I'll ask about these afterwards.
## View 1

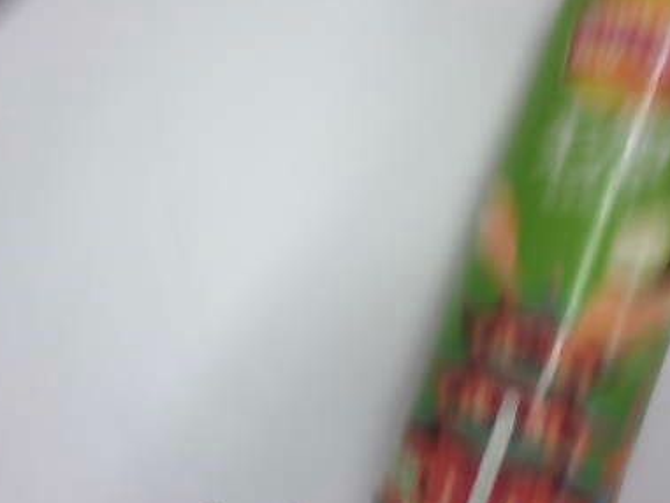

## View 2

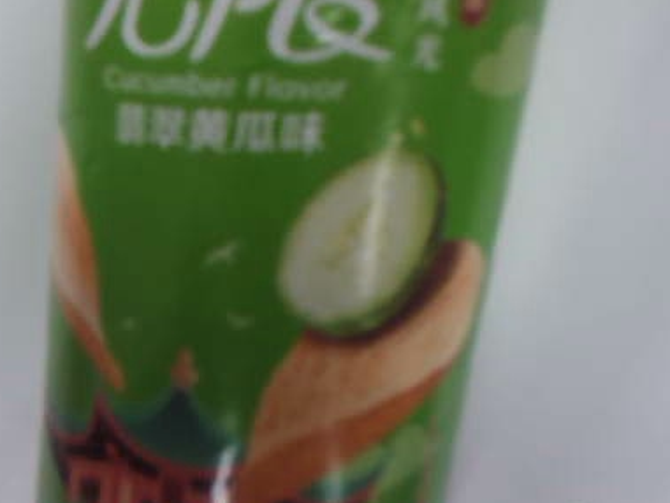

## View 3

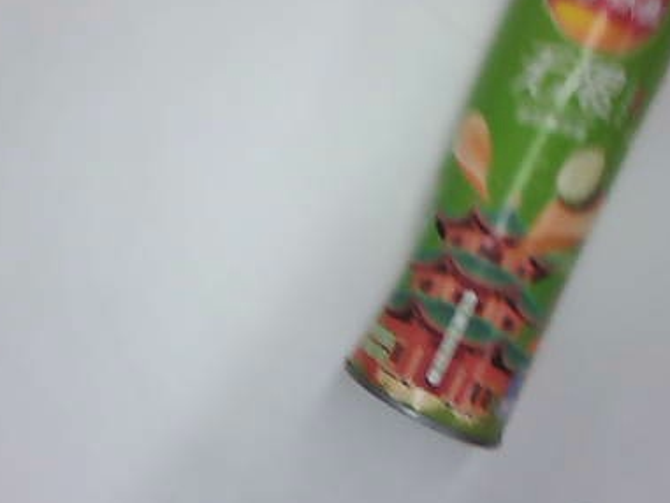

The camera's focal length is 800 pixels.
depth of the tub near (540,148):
11.1 inches
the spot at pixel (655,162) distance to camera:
13.6 inches
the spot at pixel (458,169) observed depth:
11.6 inches
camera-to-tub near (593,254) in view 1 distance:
9.1 inches
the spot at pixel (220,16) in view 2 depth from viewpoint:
3.4 inches
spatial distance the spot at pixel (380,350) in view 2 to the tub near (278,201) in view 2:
0.9 inches
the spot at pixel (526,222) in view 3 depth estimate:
11.2 inches
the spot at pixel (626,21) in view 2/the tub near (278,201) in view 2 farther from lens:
the spot at pixel (626,21) in view 2
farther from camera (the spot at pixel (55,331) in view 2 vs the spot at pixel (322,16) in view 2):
the spot at pixel (55,331) in view 2
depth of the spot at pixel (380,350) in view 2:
4.0 inches
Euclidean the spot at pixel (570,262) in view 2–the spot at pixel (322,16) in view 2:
3.9 inches
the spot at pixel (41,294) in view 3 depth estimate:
15.2 inches
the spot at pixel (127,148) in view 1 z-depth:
13.4 inches
